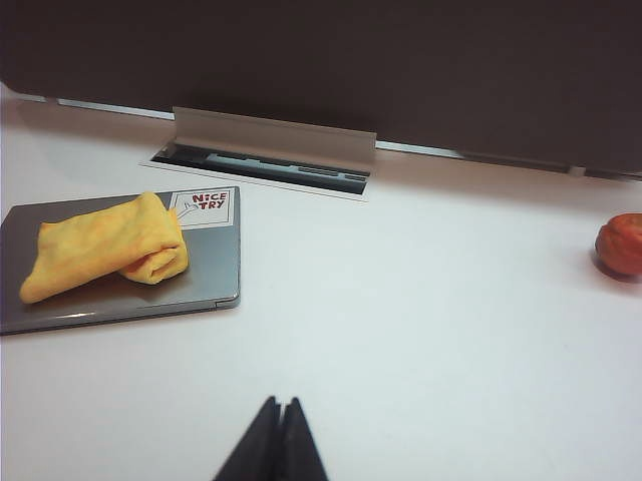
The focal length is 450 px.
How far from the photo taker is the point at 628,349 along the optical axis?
489mm

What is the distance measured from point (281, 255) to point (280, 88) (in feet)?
1.029

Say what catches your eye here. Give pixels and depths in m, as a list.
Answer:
- white sticker (206, 207): 0.652 m

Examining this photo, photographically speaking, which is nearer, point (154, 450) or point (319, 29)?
point (154, 450)

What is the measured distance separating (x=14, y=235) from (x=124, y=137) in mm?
300

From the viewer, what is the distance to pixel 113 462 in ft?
1.346

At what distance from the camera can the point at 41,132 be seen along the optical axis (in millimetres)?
868

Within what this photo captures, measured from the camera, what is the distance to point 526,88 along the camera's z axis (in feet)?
2.123

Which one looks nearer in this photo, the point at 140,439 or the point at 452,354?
the point at 140,439

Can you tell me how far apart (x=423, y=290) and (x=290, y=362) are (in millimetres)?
186

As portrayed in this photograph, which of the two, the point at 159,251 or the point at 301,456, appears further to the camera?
the point at 159,251

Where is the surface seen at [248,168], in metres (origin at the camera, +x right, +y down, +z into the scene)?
(-0.132, -0.118, 0.766)

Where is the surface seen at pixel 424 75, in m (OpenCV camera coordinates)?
(0.144, -0.241, 0.674)

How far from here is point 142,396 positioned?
1.503 ft

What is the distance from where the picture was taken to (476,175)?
2.418 feet

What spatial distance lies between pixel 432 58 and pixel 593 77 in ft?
0.698

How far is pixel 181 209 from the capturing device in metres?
0.651

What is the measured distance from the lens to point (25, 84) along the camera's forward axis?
3.061ft
